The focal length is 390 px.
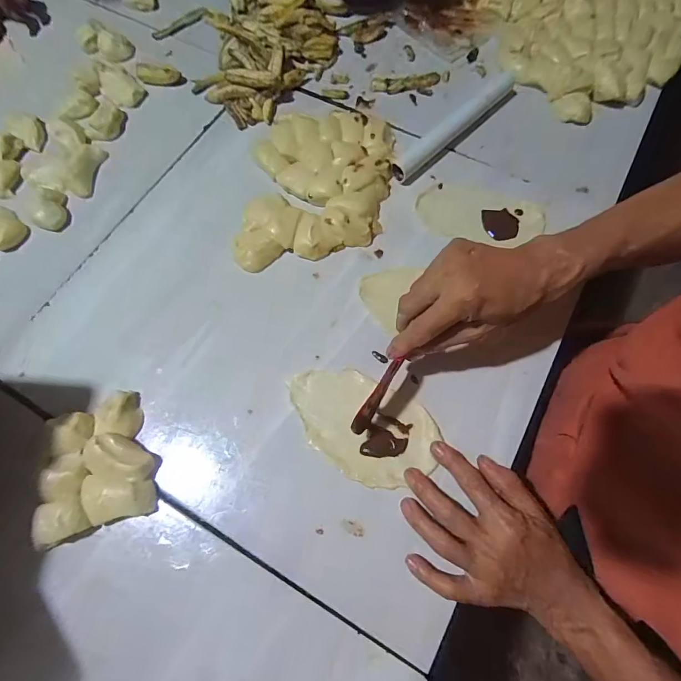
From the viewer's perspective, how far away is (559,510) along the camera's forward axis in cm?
36.1

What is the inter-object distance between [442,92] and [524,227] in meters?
0.233

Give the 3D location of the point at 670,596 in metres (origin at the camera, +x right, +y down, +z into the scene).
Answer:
(0.214, 0.166, 0.255)

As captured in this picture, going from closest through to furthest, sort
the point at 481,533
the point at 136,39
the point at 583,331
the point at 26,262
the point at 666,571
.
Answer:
the point at 666,571, the point at 481,533, the point at 26,262, the point at 583,331, the point at 136,39

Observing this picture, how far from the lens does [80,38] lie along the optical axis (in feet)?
1.876

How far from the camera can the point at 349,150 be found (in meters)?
0.466

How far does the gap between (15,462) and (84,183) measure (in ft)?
1.072

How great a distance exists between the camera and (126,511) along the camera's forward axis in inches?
13.16

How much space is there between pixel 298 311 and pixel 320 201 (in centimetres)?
13.9

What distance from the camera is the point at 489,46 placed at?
0.551 m

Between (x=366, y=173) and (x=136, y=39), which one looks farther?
(x=136, y=39)

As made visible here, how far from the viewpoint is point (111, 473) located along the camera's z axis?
343mm

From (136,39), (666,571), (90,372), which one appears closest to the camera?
(666,571)

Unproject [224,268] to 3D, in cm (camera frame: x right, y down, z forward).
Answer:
(-12.7, -7.9, 43.0)

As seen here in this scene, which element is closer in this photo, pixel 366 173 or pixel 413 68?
pixel 366 173

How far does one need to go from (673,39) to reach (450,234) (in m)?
0.451

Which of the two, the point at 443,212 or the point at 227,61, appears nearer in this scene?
the point at 443,212

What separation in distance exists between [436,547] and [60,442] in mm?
336

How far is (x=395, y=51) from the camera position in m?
0.561

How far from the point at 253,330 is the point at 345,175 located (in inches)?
8.05

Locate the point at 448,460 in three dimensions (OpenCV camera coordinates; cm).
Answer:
(9.5, 10.5, 34.3)

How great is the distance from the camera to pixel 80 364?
39.5 centimetres

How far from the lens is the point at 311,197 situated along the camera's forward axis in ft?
1.489
